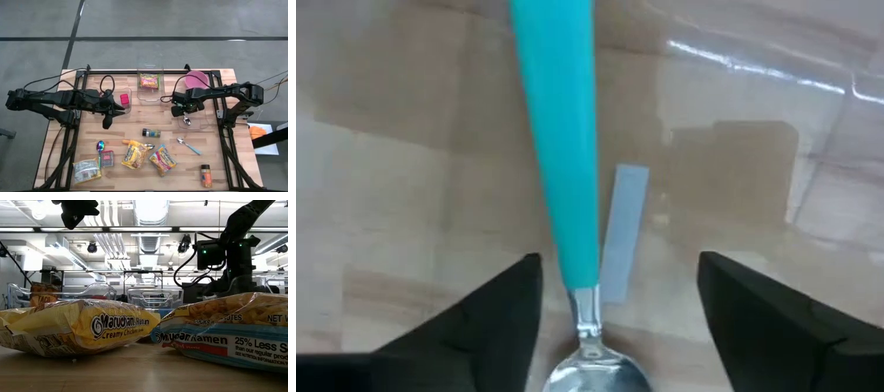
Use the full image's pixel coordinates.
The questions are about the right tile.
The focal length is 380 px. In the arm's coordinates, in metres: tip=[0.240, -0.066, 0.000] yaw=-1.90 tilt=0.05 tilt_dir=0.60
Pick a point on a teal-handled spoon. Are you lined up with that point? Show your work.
Teal-handled spoon: at (558, 140)
Where the gripper would land: (628, 258)
Gap right in the picture ≈ -0.019 m
Gap up in the picture ≈ 0.039 m
Picture right, in the arm's axes = (cos(yaw), sin(yaw)) = (cos(-1.90), sin(-1.90)) = (-0.323, -0.946)
Picture up, in the arm's axes = (-sin(yaw), cos(yaw)) = (0.946, -0.323)
Move = gap right · picture right + gap up · picture up = -0.019 · (-0.323, -0.946) + 0.039 · (0.946, -0.323) = (0.043, 0.005) m
Target = tip + move = (0.240, -0.066) + (0.043, 0.005) = (0.283, -0.061) m
Distance to move = √(0.043² + 0.005²) = 0.043 m
Lined up (within 0.02 m)? 0.043 ≥ 0.02, so no
